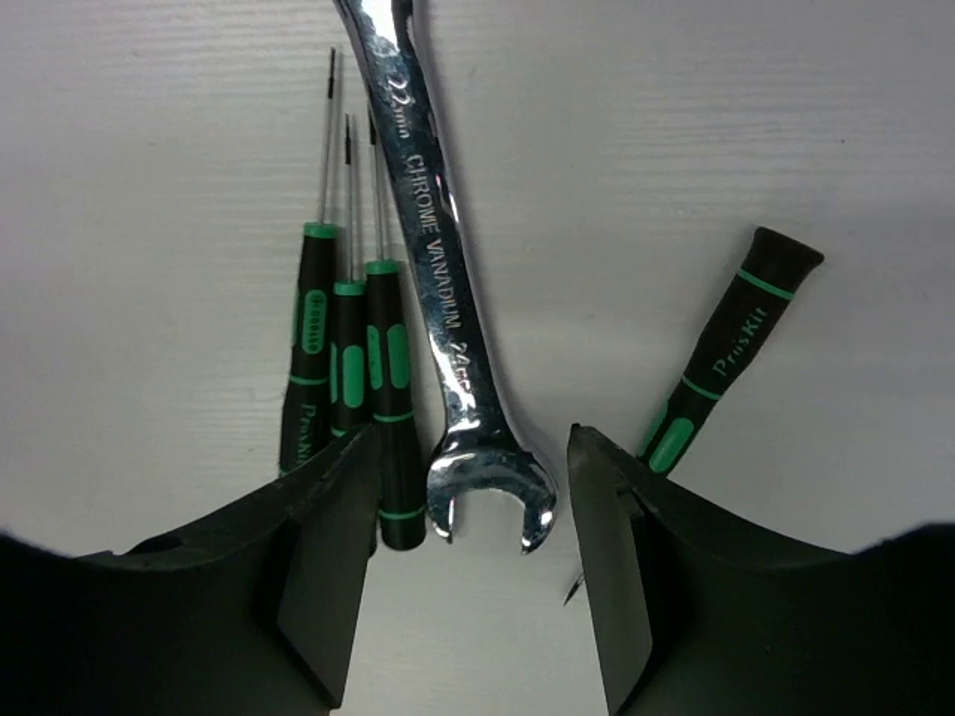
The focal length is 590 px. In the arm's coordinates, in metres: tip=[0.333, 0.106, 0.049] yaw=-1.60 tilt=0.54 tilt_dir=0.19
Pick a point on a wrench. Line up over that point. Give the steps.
Wrench: pixel (479, 454)
Going straight down, the gripper lands at: (490, 380)
Offset right in the image ≈ -0.003 m
Offset up in the image ≈ -0.026 m
Image right, in the arm's axes = (cos(yaw), sin(yaw)) = (cos(-1.60), sin(-1.60)) = (-0.029, -1.000)
Image up, in the arm's axes = (-sin(yaw), cos(yaw)) = (1.000, -0.029)
Move = offset right × image right + offset up × image up = -0.003 × (-0.029, -1.000) + (-0.026) × (1.000, -0.029) = (-0.026, 0.004) m
New position = tip + move = (0.333, 0.106) + (-0.026, 0.004) = (0.307, 0.110) m
Length of the move = √((-0.026)² + 0.004²) = 0.026 m
Lined up already (within 0.02 m)? 0.026 ≥ 0.02, so no
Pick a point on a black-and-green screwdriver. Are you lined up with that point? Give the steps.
Black-and-green screwdriver: pixel (303, 439)
Going straight down, the gripper lands at: (490, 380)
Offset right in the image ≈ -0.061 m
Offset up in the image ≈ -0.021 m
Image right, in the arm's axes = (cos(yaw), sin(yaw)) = (cos(-1.60), sin(-1.60)) = (-0.029, -1.000)
Image up, in the arm's axes = (-sin(yaw), cos(yaw)) = (1.000, -0.029)
Move = offset right × image right + offset up × image up = -0.061 × (-0.029, -1.000) + (-0.021) × (1.000, -0.029) = (-0.019, 0.062) m
New position = tip + move = (0.333, 0.106) + (-0.019, 0.062) = (0.314, 0.168) m
Length of the move = √((-0.019)² + 0.062²) = 0.065 m
Lined up (within 0.02 m)? 0.065 ≥ 0.02, so no
